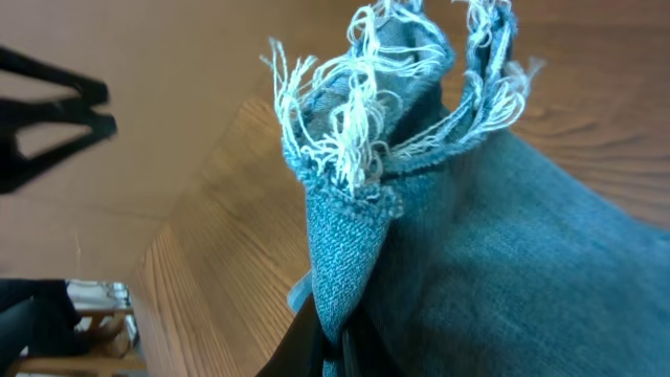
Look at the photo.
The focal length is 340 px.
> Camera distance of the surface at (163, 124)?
57.2 cm
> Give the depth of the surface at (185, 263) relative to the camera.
54.4 cm
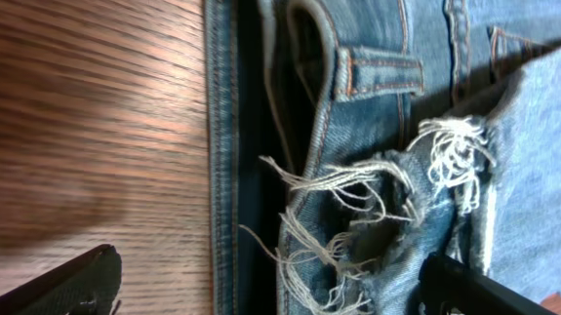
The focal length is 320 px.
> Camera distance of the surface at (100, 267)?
8.4 cm
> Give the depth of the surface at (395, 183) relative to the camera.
10.1 cm
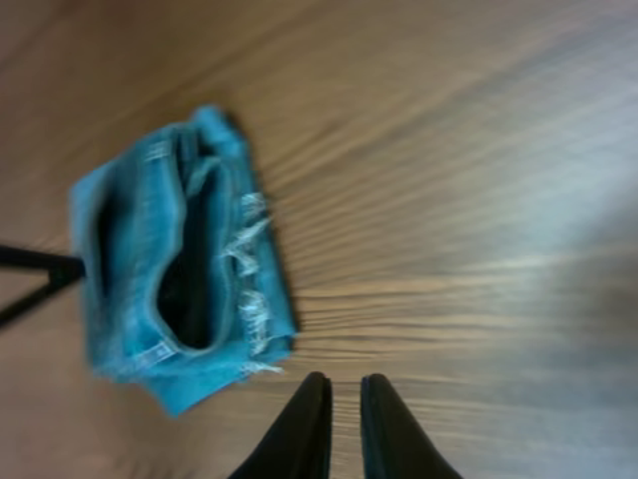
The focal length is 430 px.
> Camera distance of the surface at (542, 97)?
23.8 cm
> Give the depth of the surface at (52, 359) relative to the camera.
59.8 cm
